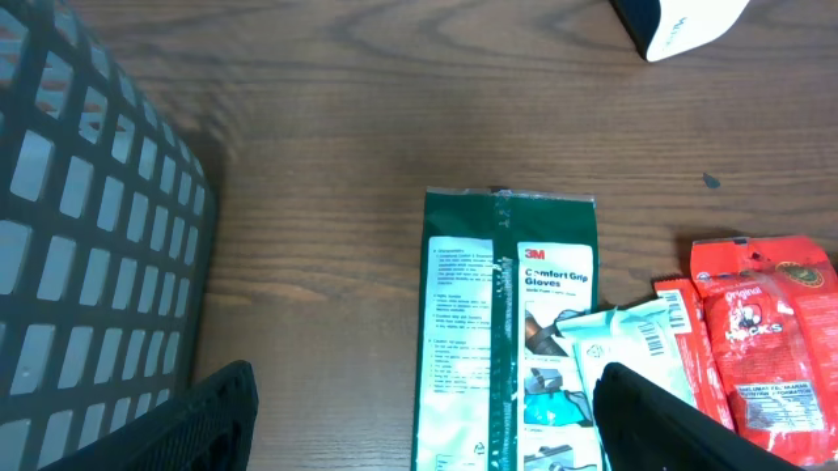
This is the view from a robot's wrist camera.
Swiping the green packet at [511, 255] away from the gripper: left or right, from the camera's view? right
Seen from the camera, is the motion right or left when the hand shifts sideways from where the green packet at [511, 255] is to where the red packet at [766, 281] is? right
If I add a logo on one half, which half makes it overlap the red packet at [766, 281], right or left? right
